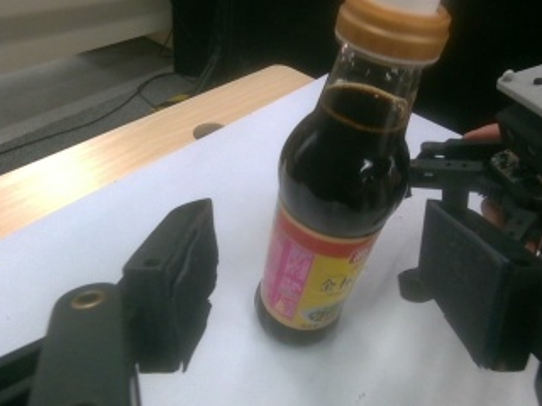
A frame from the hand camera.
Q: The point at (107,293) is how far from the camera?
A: Close to 0.066 metres.
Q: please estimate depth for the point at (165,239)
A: Maybe 0.078 metres.
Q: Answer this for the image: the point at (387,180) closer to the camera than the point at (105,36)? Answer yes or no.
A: Yes
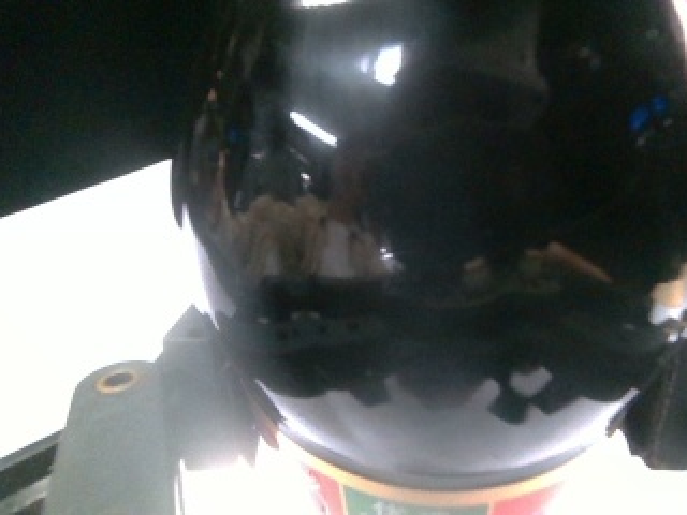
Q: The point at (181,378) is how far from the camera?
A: Close to 0.076 metres.
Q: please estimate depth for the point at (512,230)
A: Maybe 0.043 metres.
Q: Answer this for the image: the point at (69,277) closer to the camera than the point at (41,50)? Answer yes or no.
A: Yes
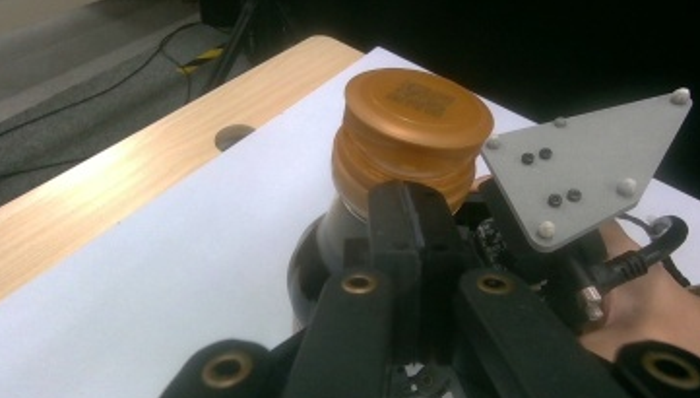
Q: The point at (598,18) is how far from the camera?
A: Close to 0.736 metres.
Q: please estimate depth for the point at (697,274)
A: Maybe 0.395 metres.
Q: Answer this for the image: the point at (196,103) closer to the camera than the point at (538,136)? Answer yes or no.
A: No
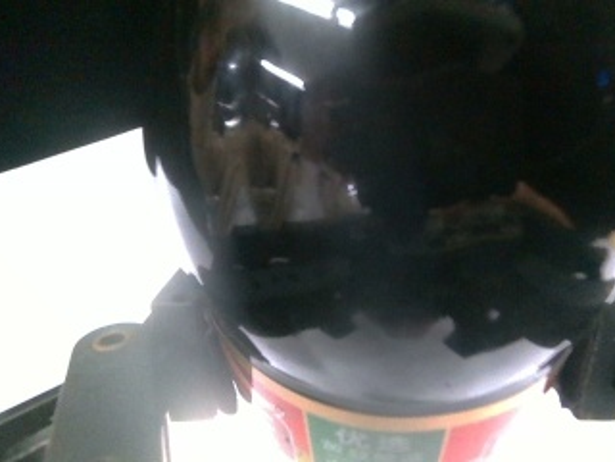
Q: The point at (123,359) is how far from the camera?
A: Close to 0.065 metres.
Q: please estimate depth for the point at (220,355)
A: Maybe 0.081 metres.
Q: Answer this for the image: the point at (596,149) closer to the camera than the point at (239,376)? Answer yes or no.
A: Yes
